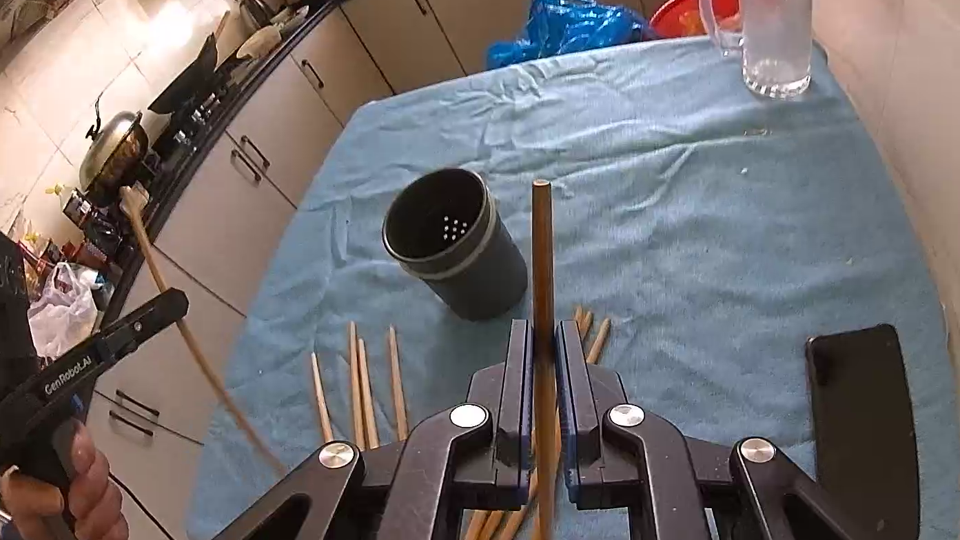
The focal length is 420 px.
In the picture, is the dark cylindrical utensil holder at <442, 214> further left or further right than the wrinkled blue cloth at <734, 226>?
left

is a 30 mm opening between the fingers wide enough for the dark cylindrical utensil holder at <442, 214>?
no

